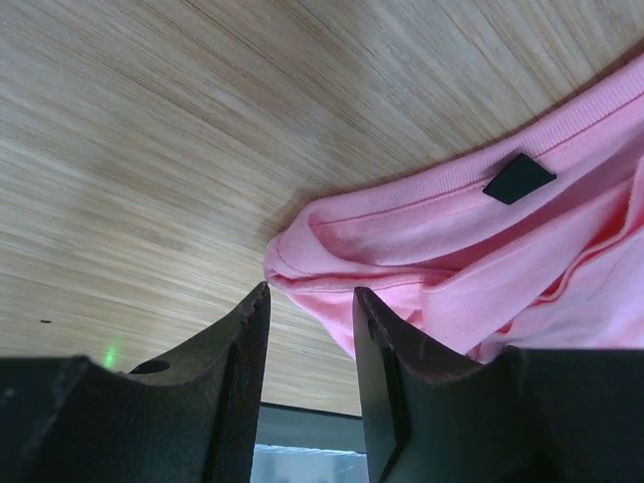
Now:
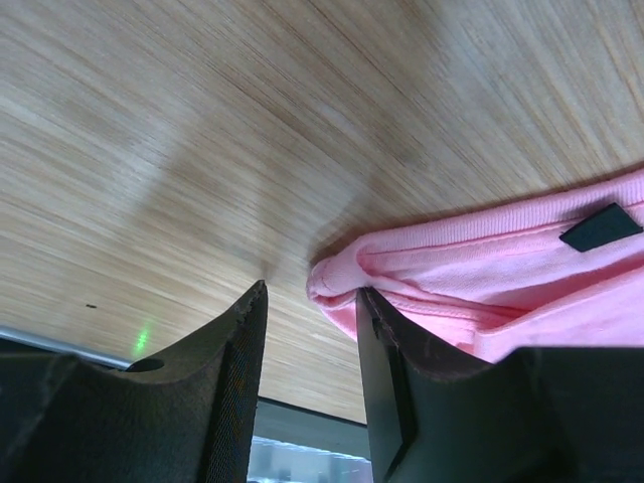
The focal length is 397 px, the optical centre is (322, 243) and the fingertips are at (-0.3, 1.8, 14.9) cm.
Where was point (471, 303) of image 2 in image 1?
[419, 268]
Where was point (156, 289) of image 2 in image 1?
[107, 294]
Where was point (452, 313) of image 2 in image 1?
[404, 280]
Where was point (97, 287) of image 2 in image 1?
[47, 300]
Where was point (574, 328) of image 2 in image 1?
[512, 279]
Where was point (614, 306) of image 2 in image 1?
[543, 254]
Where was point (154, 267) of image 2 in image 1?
[99, 271]
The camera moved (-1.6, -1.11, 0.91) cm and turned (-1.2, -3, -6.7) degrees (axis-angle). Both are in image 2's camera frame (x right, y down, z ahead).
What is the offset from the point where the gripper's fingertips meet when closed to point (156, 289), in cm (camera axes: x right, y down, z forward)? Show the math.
In image 1: (107, 294)
Lens distortion: small
Without the rotation = (107, 294) rotated by (1.2, 3, 6.7) degrees = (130, 261)
Parallax in y = 261 - 289 = -28 px
Pixels from centre = 261 - 243 = 18 px
Depth = (focal length × move down - pixels from centre × move ahead) / parallax = (397 × (-1.11) - 18 × 0.91) / (-28) = (-440.67 - 16.38) / (-28) = -457.05 / (-28) = 16.3 cm
Right of the camera = (x - centre x) × depth / focal length = (156 - 322) × 16.3 / 397 = -6.8 cm
Down from the camera = (y - centre y) × depth / focal length = (289 - 243) × 16.3 / 397 = 1.9 cm
Offset = (right, down, depth) - fingertips = (-6.8, 1.9, 16.3) - (-0.3, 1.8, 14.9) = (-6.5, 0.1, 1.4) cm
Would the fingertips close on that exact spot? no
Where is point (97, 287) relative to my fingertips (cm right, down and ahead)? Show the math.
In image 1: (47, 300)
Lens distortion: small
Without the rotation = (47, 300) rotated by (1.2, 3, 6.7) degrees = (73, 260)
Parallax in y = 260 - 287 = -27 px
Pixels from centre = 260 - 243 = 17 px
Depth = (focal length × move down - pixels from centre × move ahead) / parallax = (397 × (-1.11) - 17 × 0.91) / (-27) = (-440.67 - 15.47) / (-27) = -456.14 / (-27) = 16.9 cm
Right of the camera = (x - centre x) × depth / focal length = (97 - 322) × 16.9 / 397 = -9.6 cm
Down from the camera = (y - centre y) × depth / focal length = (287 - 243) × 16.9 / 397 = 1.9 cm
Offset = (right, down, depth) - fingertips = (-9.6, 1.9, 16.9) - (-0.3, 1.8, 14.9) = (-9.3, 0.1, 2.0) cm
Would the fingertips close on that exact spot? no
